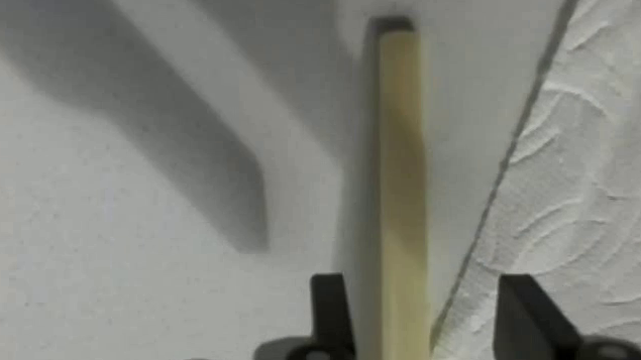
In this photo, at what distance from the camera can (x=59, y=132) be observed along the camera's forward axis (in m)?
0.166

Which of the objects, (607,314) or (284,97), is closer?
(284,97)

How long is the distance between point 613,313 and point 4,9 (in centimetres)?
16.3

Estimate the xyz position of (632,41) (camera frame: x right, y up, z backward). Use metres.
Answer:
(0.071, 0.031, -0.176)

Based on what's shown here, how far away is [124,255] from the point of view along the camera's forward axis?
17.4 cm

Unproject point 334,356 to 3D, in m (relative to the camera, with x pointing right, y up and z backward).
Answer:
(0.002, -0.030, -0.125)

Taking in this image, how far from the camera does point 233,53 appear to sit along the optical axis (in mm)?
167

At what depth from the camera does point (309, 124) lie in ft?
0.565

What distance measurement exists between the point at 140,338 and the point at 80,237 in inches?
1.15

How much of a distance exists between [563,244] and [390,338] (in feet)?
0.162

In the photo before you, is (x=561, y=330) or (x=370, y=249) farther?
(x=370, y=249)

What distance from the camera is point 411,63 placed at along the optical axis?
0.168 metres

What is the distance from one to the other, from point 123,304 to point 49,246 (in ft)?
0.073

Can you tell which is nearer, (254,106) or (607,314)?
(254,106)

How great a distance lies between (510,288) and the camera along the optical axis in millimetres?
163

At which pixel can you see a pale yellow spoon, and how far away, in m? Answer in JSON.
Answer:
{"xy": [405, 170], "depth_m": 0.171}

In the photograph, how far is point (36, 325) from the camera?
0.176 m

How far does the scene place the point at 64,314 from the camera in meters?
0.176
